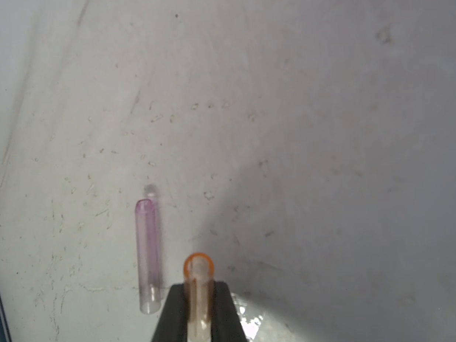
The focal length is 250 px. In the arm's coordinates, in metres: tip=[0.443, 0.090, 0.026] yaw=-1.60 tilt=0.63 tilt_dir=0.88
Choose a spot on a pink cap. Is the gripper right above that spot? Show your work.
Pink cap: pixel (148, 254)
Where the gripper would land: (201, 292)
Error right in the picture ≈ -0.029 m
Error up in the picture ≈ 0.006 m
Picture right, in the arm's axes = (cos(yaw), sin(yaw)) = (cos(-1.60), sin(-1.60)) = (-0.029, -1.000)
Picture up, in the arm's axes = (-sin(yaw), cos(yaw)) = (1.000, -0.029)
Move = error right · picture right + error up · picture up = -0.029 · (-0.029, -1.000) + 0.006 · (1.000, -0.029) = (0.007, 0.029) m
Goal = tip + move = (0.443, 0.090) + (0.007, 0.029) = (0.450, 0.119) m
Distance to move = √(0.007² + 0.029²) = 0.030 m
Lined up (within 0.02 m)? 0.030 ≥ 0.02, so no
